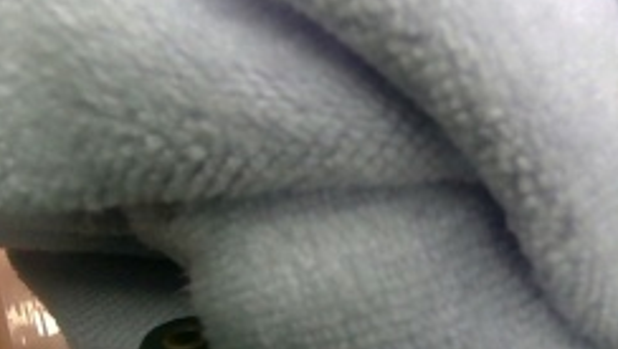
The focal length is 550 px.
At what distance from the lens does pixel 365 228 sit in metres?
0.06

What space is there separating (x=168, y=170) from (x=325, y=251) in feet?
0.06

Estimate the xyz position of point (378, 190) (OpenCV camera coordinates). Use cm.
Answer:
(0.8, 0.2, 6.3)

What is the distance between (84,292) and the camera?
90 mm

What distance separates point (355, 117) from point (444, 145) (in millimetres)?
11

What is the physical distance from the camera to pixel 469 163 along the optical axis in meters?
0.06

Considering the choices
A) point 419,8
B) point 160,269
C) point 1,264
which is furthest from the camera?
point 1,264

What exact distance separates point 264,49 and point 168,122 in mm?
12

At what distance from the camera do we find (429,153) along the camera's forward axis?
0.196 feet

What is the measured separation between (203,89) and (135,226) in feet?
0.07

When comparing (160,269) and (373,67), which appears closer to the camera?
(373,67)

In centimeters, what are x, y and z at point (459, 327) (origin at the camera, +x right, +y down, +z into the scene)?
(1.7, 1.7, 6.0)

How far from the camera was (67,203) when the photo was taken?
0.207 ft

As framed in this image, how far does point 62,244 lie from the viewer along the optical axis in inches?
3.11

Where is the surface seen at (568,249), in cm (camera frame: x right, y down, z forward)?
(2.9, 0.8, 5.9)

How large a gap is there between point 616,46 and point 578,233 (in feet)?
0.08

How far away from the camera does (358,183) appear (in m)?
0.06

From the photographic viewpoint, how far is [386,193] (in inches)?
2.48

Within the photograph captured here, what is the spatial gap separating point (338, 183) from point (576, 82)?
2.8cm

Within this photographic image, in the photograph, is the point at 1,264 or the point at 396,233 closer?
the point at 396,233

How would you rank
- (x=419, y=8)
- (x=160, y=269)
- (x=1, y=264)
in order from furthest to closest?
(x=1, y=264)
(x=160, y=269)
(x=419, y=8)

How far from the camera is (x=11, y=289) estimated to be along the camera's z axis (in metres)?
0.21
